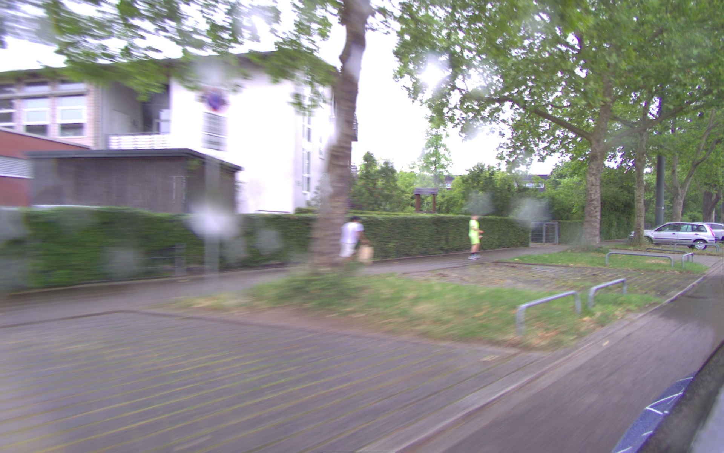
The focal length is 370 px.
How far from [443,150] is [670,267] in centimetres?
2484

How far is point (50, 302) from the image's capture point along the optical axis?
234 inches

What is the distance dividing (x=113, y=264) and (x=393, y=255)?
8163mm

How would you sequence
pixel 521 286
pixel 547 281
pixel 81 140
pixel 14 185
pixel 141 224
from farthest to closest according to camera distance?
pixel 81 140
pixel 14 185
pixel 547 281
pixel 521 286
pixel 141 224

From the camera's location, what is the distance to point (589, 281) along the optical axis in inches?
361

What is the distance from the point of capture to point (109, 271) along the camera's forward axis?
7582mm

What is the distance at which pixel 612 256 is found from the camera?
1393cm

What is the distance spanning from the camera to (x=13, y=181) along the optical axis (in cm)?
1440

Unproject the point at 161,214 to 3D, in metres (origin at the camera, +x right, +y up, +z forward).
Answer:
(-4.30, 0.16, 8.24)

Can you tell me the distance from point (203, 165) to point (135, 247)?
11.2 ft

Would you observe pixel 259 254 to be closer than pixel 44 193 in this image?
Yes

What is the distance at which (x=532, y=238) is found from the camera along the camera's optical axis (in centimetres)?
2365

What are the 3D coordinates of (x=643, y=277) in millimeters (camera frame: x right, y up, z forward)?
(7965, -1475, 10430)

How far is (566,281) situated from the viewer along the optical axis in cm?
918

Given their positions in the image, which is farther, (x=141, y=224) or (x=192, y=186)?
(x=192, y=186)

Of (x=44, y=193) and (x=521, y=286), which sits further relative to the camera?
(x=44, y=193)

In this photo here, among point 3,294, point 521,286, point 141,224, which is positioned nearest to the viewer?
point 3,294

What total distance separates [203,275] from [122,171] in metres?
4.10

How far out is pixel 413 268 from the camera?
1044 centimetres

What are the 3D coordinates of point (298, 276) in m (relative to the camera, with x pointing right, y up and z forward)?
(-0.98, -0.87, 6.23)

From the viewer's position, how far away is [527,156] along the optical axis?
26.0 metres

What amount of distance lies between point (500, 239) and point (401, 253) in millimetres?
6702

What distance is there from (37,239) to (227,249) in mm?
3523
